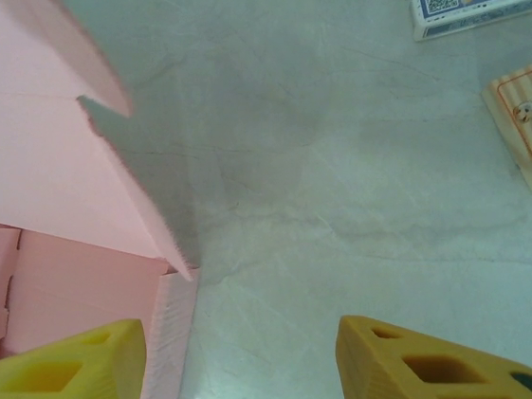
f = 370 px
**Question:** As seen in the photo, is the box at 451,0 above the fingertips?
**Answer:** Yes

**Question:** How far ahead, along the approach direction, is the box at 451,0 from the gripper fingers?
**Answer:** 14.1 cm

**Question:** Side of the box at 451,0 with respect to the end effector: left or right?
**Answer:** Right

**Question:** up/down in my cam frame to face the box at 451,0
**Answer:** Up

